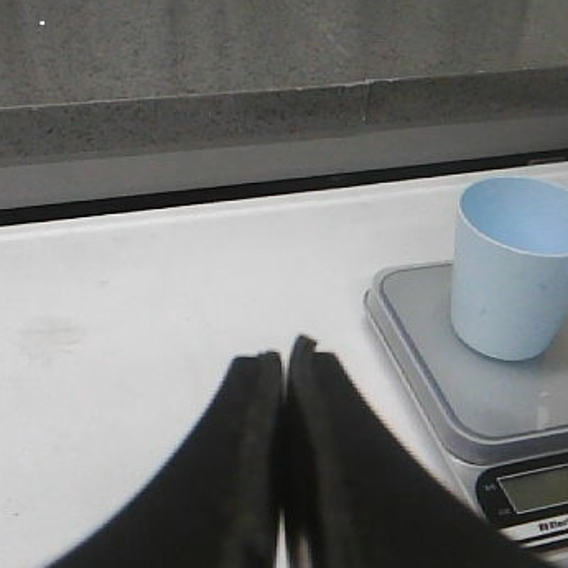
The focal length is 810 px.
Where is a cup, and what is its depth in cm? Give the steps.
Pixel: (529, 232)
Endpoints: (516, 359), (535, 179)
Size in pixels = √((535 − 516)² + (359 − 179)²) = 181 px
True size ≈ 10.0 cm
Distance = focal length × true size / size in pixels = 810 × 10.0 / 181 = 44.8 cm
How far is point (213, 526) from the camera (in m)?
0.074
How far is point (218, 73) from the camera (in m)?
0.608
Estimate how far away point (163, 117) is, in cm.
57.8
